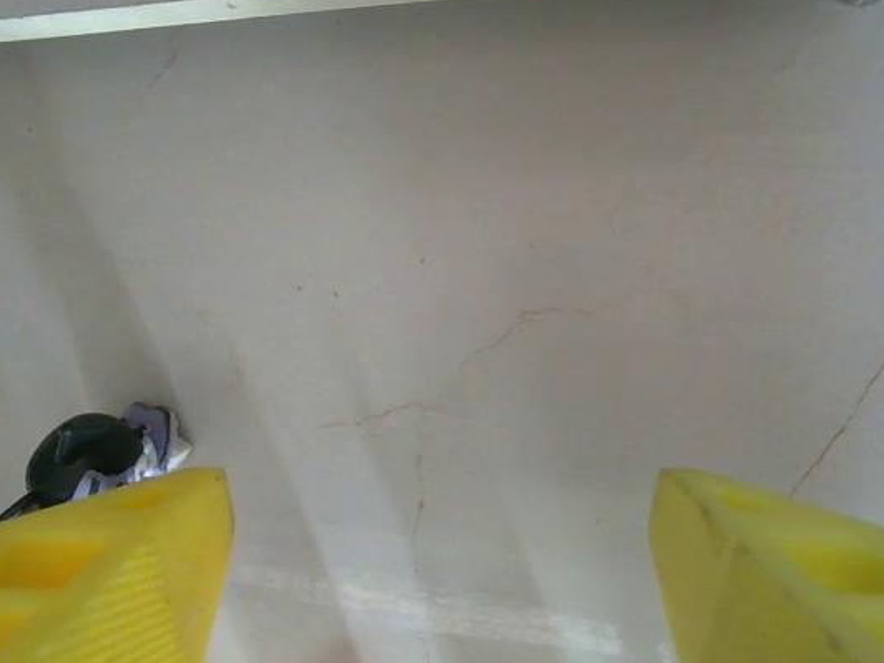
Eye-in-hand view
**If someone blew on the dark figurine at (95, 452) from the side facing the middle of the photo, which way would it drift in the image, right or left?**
left

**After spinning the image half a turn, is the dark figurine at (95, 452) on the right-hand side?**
yes

